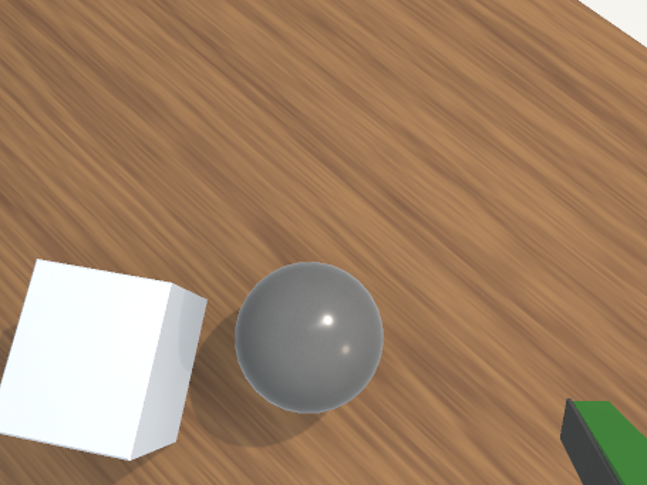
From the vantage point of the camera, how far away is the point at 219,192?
319 millimetres

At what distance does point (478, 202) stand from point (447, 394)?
95mm

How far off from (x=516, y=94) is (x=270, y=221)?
14.5cm

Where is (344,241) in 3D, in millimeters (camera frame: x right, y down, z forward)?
(11, -1, 311)

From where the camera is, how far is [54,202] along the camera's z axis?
322 millimetres

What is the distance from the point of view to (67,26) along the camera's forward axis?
1.125 feet

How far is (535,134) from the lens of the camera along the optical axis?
318mm

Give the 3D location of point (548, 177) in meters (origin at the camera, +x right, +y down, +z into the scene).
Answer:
(0.114, -0.033, 0.313)

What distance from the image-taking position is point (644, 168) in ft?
1.021

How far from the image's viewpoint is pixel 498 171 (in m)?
0.315

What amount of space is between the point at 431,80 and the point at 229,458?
0.216 m

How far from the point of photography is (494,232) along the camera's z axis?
0.308 m

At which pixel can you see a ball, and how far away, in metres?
(309,337), 0.239 metres

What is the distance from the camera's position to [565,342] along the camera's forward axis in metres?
0.297

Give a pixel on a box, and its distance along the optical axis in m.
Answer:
(98, 361), 0.241 m
